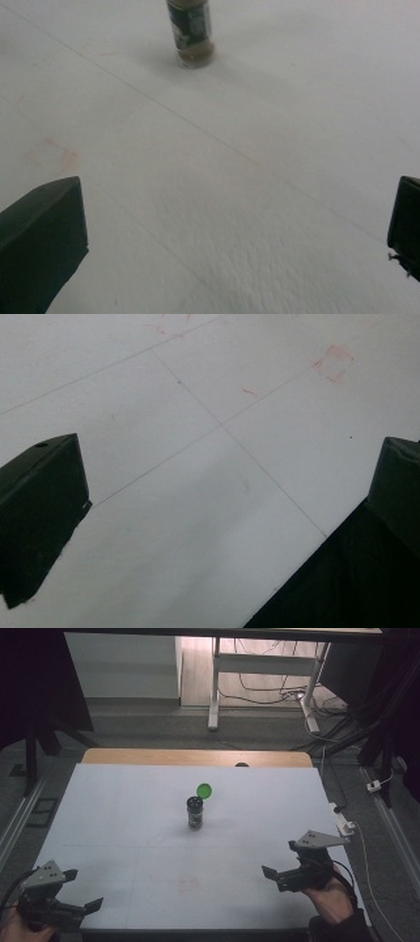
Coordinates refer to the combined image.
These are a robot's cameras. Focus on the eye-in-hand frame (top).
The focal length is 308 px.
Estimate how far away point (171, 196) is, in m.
0.230
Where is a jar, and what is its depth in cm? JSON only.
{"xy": [191, 32], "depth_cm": 29.5}
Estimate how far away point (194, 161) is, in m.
0.246
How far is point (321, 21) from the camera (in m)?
0.337
